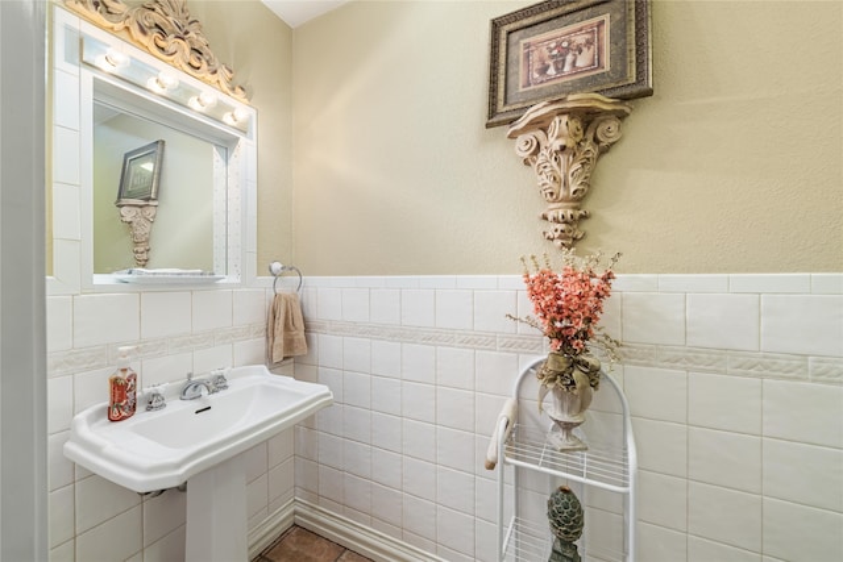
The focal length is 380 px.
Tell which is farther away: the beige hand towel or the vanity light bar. As for the beige hand towel and the vanity light bar, the farther away is the beige hand towel.
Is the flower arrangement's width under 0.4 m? yes
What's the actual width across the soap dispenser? The span of the soap dispenser from edge to edge is 0.069 m.
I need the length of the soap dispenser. Measured end to end, the soap dispenser is approximately 0.183 m.
